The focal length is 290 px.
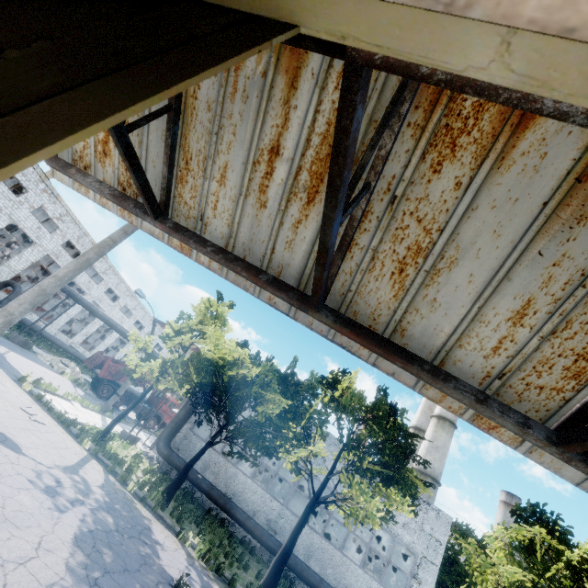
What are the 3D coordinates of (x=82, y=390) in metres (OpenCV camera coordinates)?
(-17.38, 7.88, 24.12)

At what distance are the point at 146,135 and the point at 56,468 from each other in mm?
11701

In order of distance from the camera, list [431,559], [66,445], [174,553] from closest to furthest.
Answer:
[174,553]
[66,445]
[431,559]

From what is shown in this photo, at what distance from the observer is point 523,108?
2.21 feet

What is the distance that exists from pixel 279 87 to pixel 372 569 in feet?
113

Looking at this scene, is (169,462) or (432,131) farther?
(169,462)

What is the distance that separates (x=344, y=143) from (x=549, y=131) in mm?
974

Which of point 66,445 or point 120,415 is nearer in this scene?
point 66,445

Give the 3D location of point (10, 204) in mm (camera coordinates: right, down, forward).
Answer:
(-25141, -7946, 26078)

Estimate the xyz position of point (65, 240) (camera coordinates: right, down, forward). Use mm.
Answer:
(-24522, -5773, 31578)

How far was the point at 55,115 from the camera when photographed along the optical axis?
0.45 metres

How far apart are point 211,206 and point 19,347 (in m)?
28.4

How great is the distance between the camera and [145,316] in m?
48.1

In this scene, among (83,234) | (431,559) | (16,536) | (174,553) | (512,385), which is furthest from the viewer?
(83,234)

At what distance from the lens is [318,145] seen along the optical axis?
1.69 metres

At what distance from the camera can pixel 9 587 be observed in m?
4.71

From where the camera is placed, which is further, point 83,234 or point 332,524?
point 83,234

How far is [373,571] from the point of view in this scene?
969 inches

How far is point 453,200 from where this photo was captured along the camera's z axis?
1477 millimetres

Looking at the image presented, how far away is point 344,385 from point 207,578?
361 inches

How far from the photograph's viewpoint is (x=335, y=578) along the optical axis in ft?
54.7

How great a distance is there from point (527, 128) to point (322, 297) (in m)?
1.24

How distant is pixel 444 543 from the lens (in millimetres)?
17688
